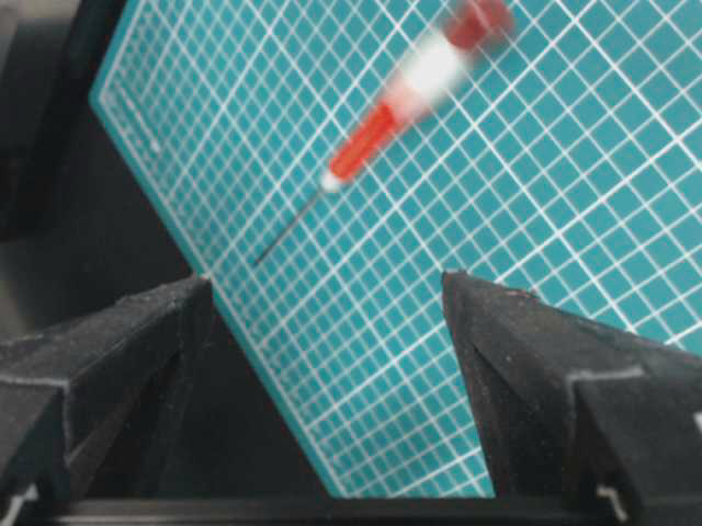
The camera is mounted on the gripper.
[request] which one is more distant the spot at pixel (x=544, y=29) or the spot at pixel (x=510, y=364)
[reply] the spot at pixel (x=544, y=29)
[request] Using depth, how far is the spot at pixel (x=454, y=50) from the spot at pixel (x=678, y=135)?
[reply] around 0.076 meters
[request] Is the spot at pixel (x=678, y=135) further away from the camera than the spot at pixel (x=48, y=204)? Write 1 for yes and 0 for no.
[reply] 0
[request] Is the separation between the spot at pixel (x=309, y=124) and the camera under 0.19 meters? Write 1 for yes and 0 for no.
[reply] 0
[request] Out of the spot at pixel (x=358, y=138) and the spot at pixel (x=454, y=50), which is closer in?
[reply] the spot at pixel (x=454, y=50)
